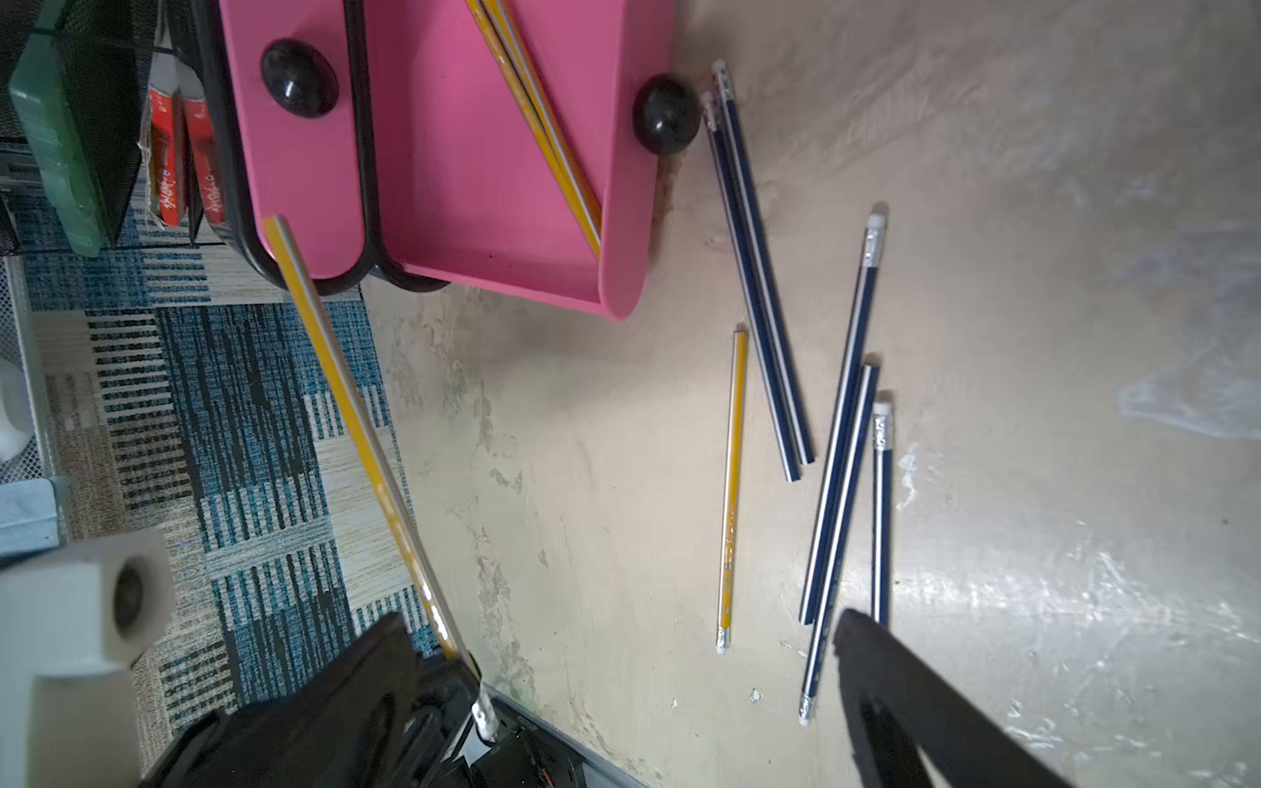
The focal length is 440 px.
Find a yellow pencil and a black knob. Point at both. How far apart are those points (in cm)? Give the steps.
Yellow pencil: at (742, 335), depth ≈ 23.8 cm
Black knob: at (299, 77), depth ≈ 21.0 cm
Offset in the image plane ≈ 24.4 cm
Depth offset = 23.8 - 21.0 = 2.8 cm
Total distance = √(offset in the image plane² + depth offset²) = √(24.4² + 2.8²) = 24.6 cm
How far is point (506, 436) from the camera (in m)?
0.45
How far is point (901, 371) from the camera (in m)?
0.19
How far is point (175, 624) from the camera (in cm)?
57.7
